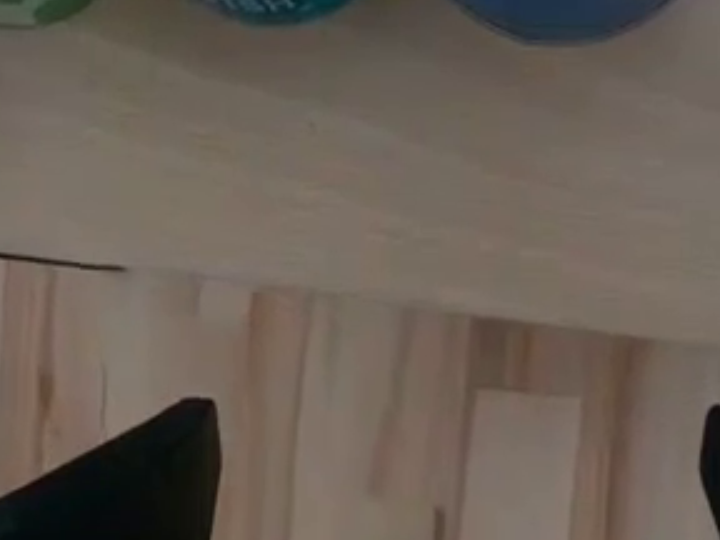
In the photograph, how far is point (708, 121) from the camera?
0.172m

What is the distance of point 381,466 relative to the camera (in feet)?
1.079

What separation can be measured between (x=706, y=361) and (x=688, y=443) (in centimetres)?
3.3

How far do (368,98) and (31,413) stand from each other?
247mm

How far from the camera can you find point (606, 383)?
312 millimetres

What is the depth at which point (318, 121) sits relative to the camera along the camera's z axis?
0.616 ft

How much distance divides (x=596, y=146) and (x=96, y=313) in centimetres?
24.9

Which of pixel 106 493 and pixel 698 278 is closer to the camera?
pixel 106 493

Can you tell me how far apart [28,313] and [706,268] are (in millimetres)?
292

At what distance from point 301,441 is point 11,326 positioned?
0.139 meters

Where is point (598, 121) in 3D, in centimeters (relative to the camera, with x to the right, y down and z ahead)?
(5.2, -3.2, 17.6)

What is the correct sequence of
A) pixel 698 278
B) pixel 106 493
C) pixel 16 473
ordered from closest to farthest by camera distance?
pixel 106 493 < pixel 698 278 < pixel 16 473

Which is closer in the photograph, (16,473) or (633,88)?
(633,88)

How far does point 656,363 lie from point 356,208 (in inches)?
6.99

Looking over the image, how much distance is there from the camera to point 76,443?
1.160 ft

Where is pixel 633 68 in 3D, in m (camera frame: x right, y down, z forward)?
(0.060, -0.044, 0.175)

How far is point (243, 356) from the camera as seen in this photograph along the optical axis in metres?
0.343

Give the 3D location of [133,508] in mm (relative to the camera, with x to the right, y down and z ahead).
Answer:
(-22, 23, 78)

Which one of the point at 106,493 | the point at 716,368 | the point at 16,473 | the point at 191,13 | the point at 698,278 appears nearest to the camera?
the point at 106,493

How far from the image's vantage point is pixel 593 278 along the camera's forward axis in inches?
6.84

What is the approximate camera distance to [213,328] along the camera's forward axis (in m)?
0.346

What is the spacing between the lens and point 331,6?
186 mm

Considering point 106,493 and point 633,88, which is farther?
point 633,88
